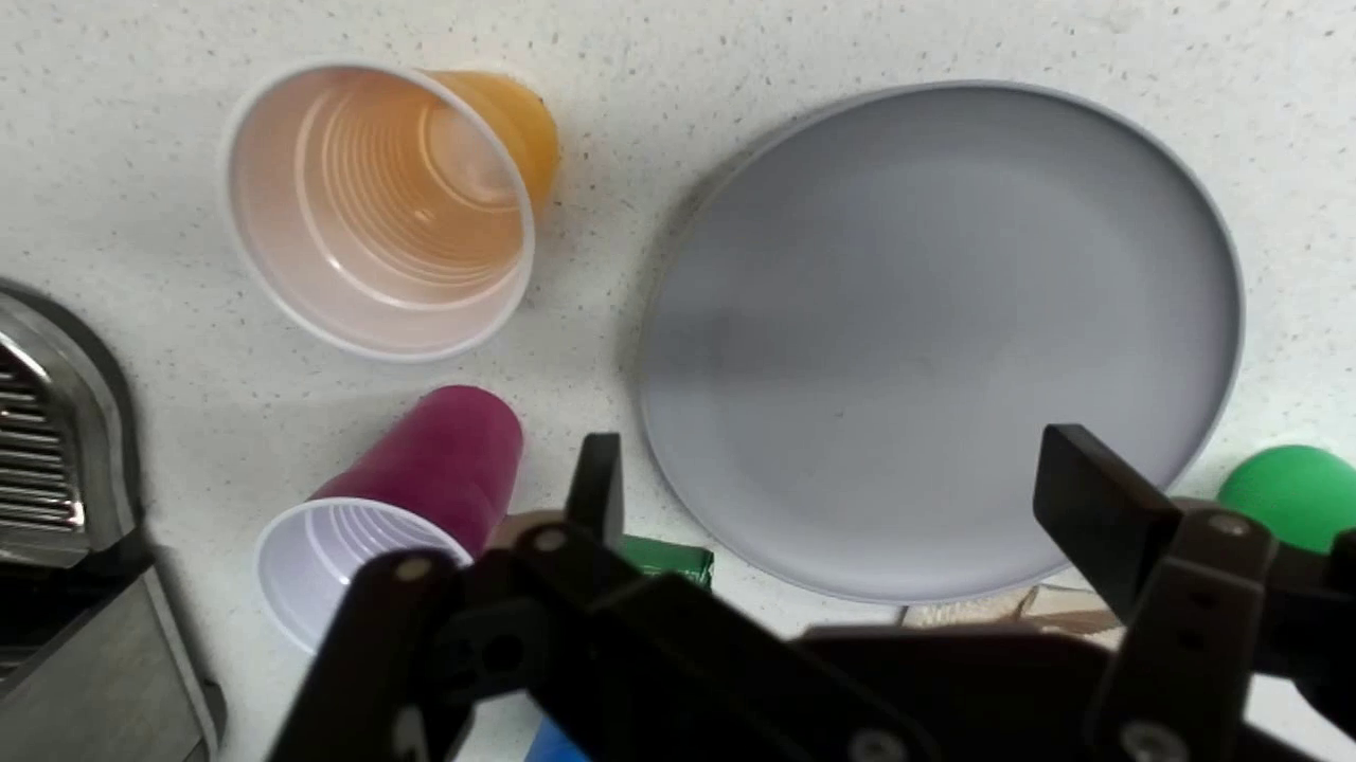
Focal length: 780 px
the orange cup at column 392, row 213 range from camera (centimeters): 28.3
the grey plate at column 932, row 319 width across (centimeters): 26.9
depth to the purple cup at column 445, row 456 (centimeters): 31.6
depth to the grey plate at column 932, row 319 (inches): 13.8
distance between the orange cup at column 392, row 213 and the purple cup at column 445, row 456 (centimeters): 9.8
